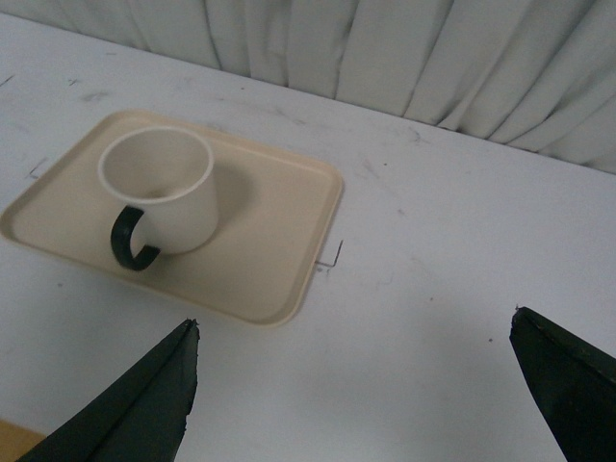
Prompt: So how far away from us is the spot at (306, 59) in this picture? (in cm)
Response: I'd say 50.2 cm.

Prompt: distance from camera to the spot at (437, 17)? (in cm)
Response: Close to 41.2 cm.

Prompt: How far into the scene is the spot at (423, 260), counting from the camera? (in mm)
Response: About 403 mm.

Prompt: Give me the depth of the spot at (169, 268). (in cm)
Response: It's roughly 35.9 cm from the lens.

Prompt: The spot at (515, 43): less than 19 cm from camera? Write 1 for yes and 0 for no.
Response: 0

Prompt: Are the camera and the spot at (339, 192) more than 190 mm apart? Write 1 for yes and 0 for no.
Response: 1

